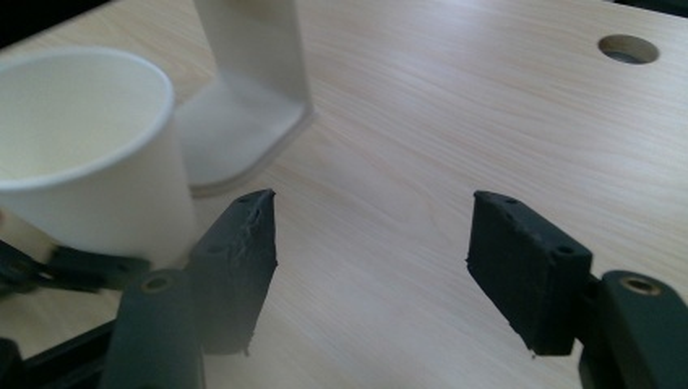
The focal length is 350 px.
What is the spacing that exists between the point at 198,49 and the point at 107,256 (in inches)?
11.01

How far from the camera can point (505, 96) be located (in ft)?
0.973

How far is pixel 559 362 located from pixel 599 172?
5.49 inches

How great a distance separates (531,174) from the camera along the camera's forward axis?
247mm

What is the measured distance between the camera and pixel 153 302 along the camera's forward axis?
0.062 meters

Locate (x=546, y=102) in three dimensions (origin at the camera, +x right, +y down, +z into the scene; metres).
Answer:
(0.167, -0.075, 0.289)

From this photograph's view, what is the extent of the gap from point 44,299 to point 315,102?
22.9 centimetres

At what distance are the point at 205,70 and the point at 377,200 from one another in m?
0.228

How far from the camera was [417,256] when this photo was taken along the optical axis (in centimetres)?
21.5

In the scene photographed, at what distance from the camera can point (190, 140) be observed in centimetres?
27.4

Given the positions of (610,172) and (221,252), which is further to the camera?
(610,172)

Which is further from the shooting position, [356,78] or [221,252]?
[356,78]

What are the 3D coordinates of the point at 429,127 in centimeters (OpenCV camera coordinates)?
(6.8, -5.3, 28.0)

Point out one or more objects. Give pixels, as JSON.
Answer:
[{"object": "cup", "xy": [85, 153]}]

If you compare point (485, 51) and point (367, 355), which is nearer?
point (367, 355)

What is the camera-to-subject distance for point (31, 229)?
22.9cm

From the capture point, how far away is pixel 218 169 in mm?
255

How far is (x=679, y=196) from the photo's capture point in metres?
0.229
